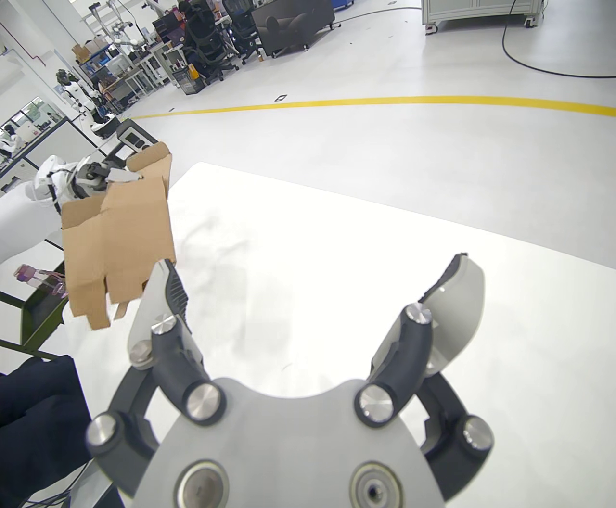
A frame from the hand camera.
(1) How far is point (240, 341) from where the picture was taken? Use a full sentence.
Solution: From where the picture was taken, point (240, 341) is about 14.1 in away.
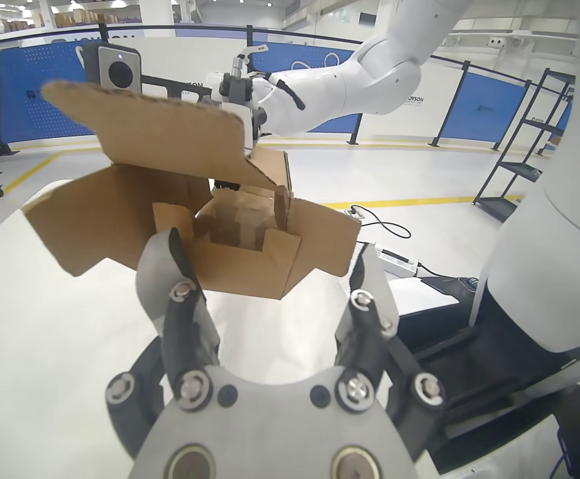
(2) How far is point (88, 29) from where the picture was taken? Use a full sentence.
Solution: From where the picture was taken, point (88, 29) is about 72.8 in away.
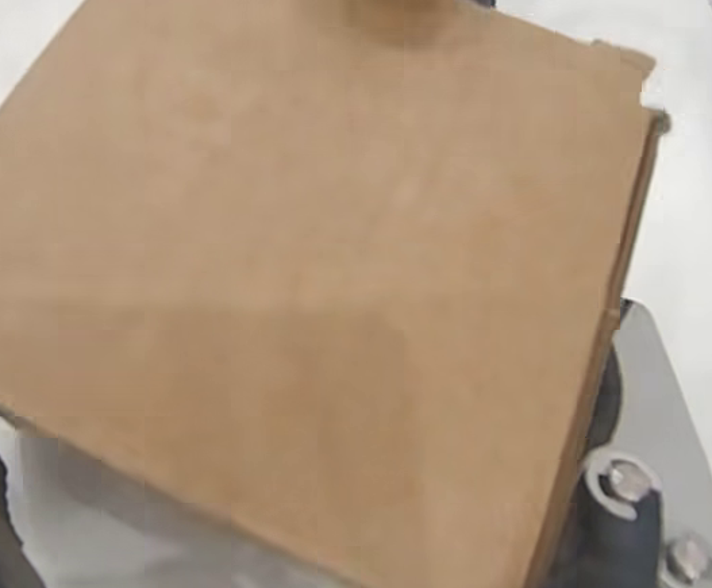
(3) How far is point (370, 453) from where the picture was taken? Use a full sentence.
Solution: From where the picture was taken, point (370, 453) is about 3.1 in away.
